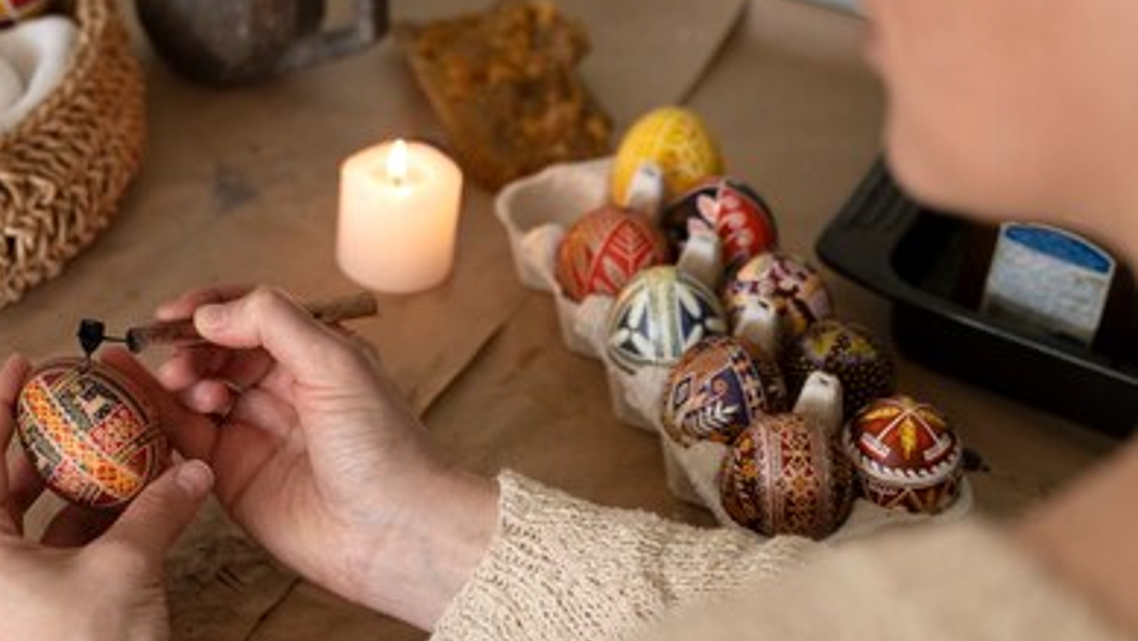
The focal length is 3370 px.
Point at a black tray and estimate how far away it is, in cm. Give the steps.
Position in the image: (958, 329)
Endpoints: (838, 215), (1130, 431)
Size in the image = sqrt((1130 - 838)^2 + (431 - 215)^2) = 363 px
True size: about 15.2 cm
Distance from the camera = focal length * true size / size in the image = 3370 * 15.2 / 363 = 141.1 cm
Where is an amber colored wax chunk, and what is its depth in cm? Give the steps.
Position in the image: (510, 89)
Endpoints: (413, 24), (595, 156)
Size in the image = sqrt((595 - 413)^2 + (156 - 24)^2) = 225 px
True size: about 10.2 cm
Distance from the camera = focal length * true size / size in the image = 3370 * 10.2 / 225 = 152.8 cm
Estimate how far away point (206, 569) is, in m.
1.322
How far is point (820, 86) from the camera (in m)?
1.598
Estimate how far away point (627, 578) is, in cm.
125.6
